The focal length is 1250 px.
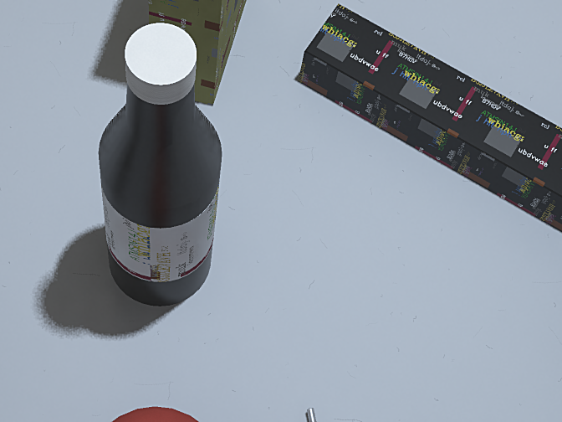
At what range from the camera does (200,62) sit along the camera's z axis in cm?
73.3

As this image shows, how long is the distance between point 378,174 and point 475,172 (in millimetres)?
59

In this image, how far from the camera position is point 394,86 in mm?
750

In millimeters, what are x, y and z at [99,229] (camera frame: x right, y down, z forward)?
(-107, 11, 736)

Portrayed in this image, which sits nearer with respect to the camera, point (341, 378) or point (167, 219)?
point (167, 219)

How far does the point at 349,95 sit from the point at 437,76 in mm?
55

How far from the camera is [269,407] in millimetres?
702

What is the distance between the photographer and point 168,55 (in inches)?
20.55

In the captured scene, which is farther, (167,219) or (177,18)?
(177,18)

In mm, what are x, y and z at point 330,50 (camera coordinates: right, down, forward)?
(30, -97, 756)

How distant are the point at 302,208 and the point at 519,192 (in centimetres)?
13.1

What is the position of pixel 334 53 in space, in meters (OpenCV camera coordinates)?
(0.033, -0.095, 0.756)

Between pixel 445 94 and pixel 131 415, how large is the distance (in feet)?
0.893

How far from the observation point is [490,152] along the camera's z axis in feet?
2.420

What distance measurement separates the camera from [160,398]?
2.292ft

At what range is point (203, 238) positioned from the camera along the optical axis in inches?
25.84

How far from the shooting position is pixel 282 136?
2.533 ft

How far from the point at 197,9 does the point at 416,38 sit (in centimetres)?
18.4

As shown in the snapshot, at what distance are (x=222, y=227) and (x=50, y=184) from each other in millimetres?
106

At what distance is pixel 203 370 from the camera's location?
70.7cm
